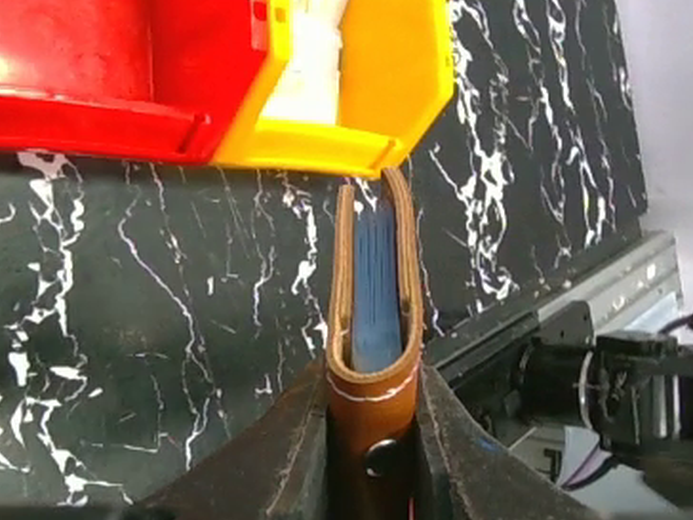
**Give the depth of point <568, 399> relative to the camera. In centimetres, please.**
Roughly 51.9cm

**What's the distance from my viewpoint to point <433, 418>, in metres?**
Roughly 0.108m

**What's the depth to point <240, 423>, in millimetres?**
Roughly 392mm

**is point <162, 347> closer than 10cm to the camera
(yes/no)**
No

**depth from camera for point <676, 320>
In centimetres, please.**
Roughly 72.8cm

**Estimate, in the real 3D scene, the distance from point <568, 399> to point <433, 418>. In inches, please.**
Roughly 17.4in

